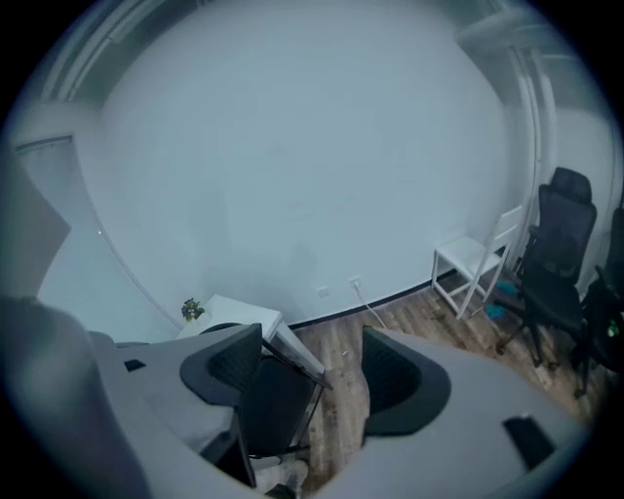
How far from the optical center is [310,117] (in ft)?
1.81

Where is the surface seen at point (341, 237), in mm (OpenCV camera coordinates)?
(172, -103, 886)

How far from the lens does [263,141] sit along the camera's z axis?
596mm

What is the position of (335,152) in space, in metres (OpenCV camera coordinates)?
(0.111, -0.510, 0.647)

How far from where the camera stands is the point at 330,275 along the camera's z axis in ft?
3.37

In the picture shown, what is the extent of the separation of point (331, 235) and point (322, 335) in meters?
0.88

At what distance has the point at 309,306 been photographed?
3.854 feet

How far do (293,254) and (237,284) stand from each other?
0.51 m

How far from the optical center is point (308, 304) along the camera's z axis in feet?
3.82

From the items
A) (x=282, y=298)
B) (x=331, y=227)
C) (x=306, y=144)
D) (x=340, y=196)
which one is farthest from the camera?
(x=282, y=298)

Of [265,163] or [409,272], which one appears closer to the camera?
[265,163]

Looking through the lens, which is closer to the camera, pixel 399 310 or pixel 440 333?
pixel 440 333

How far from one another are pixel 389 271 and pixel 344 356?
2.413 ft

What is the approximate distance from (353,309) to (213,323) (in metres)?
1.06

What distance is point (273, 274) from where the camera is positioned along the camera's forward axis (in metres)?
0.99

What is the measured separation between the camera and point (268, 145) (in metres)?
0.61

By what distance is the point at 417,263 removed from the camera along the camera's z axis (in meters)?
1.04
